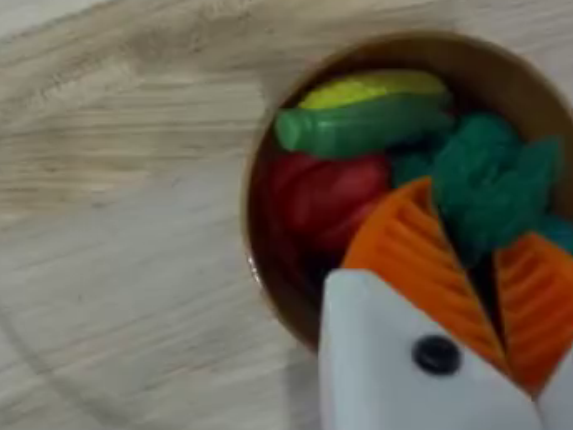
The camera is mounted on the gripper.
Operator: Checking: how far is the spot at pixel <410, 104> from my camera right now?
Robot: It's about 10.4 in away.
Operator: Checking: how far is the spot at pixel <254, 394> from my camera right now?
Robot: It's about 13.1 in away.
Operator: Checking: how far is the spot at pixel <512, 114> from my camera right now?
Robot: It's about 10.6 in away.
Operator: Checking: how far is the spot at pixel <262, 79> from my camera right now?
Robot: It's about 13.4 in away.
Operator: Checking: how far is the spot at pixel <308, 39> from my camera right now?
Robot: It's about 13.4 in away.
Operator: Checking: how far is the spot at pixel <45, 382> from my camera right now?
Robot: It's about 13.1 in away.
